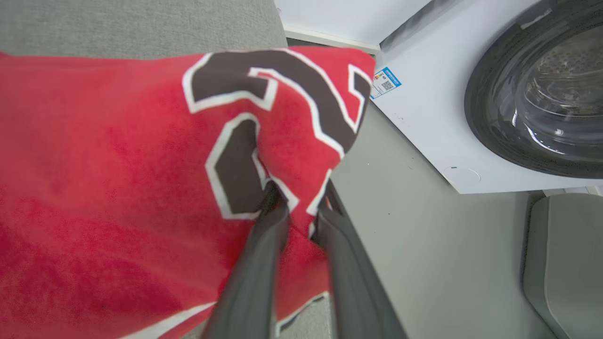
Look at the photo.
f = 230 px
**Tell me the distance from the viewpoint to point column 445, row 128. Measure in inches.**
Around 23 in

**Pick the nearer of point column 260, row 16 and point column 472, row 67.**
Point column 260, row 16

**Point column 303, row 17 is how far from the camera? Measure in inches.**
Around 21 in

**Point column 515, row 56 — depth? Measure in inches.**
Around 16 in

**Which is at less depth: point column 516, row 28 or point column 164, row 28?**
Point column 164, row 28

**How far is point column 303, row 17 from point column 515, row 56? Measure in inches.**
Around 17 in

